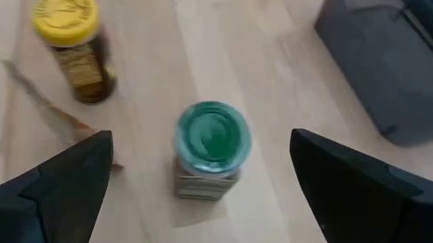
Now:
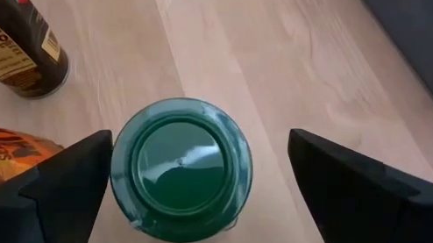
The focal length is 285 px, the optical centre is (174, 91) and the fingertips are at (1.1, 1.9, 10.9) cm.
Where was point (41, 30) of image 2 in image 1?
[109, 57]
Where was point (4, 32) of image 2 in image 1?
[94, 56]
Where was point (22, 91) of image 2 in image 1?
[82, 98]
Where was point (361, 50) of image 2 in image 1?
[330, 93]
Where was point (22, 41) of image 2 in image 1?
[99, 63]
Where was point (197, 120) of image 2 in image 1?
[224, 113]
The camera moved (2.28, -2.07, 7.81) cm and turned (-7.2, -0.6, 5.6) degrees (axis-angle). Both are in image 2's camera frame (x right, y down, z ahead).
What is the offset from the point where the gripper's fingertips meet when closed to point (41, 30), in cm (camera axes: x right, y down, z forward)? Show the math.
Match in image 1: (109, 57)
Lens distortion: small
Corrected for the turn = (109, 57) rotated by (7.2, 0.6, -5.6) degrees = (106, 27)
Shift in x = 106 - 41 = 65 px
Pixels from centre = 106 - 174 = -68 px
Depth = (focal length * move right - pixels from centre * move ahead) / shift = (285 * 2.28 - (-68) * 7.81) / 65 = (649.8 - (-531.08)) / 65 = 1180.88 / 65 = 18.2 cm
Right of the camera = (x - centre x) * depth / focal length = (41 - 174) * 18.2 / 285 = -8.5 cm
Down from the camera = (y - centre y) * depth / focal length = (30 - 91) * 18.2 / 285 = -3.9 cm
Offset = (right, down, depth) - fingertips = (-8.5, -3.9, 18.2) - (1.1, 1.9, 10.9) = (-9.6, -5.8, 7.3) cm
Between the fingers? no
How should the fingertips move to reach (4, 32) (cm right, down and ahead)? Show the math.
Match in image 1: (94, 56)
Lens distortion: small
Corrected for the turn = (94, 56) rotated by (7.2, 0.6, -5.6) degrees = (91, 27)
Shift in x = 91 - 4 = 87 px
Pixels from centre = 91 - 174 = -83 px
Depth = (focal length * move right - pixels from centre * move ahead) / shift = (285 * 2.28 - (-83) * 7.81) / 87 = (649.8 - (-648.23)) / 87 = 1298.03 / 87 = 14.9 cm
Right of the camera = (x - centre x) * depth / focal length = (4 - 174) * 14.9 / 285 = -8.9 cm
Down from the camera = (y - centre y) * depth / focal length = (32 - 91) * 14.9 / 285 = -3.1 cm
Offset = (right, down, depth) - fingertips = (-8.9, -3.1, 14.9) - (1.1, 1.9, 10.9) = (-10.0, -5.0, 4.0) cm
Between the fingers? no
